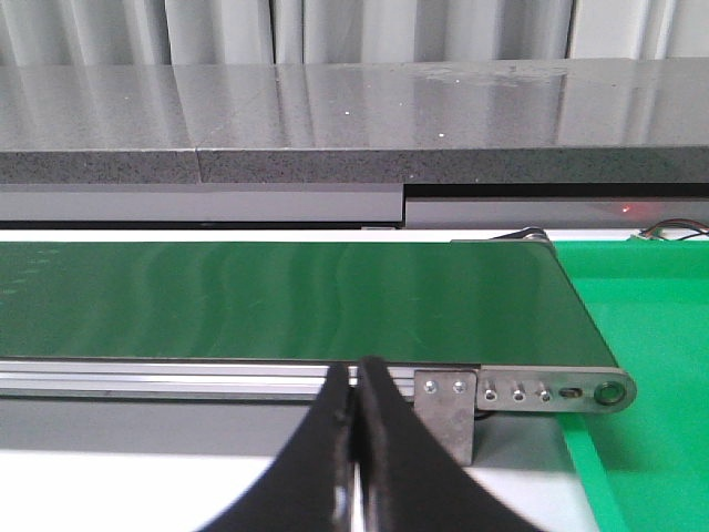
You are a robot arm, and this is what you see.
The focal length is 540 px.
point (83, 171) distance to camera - 23.4 inches.
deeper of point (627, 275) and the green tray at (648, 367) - Point (627, 275).
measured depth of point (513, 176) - 22.3 inches.
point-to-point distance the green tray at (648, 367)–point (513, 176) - 9.5 inches.
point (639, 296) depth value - 18.6 inches.
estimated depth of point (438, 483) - 2.8 inches.
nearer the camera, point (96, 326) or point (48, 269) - Point (96, 326).
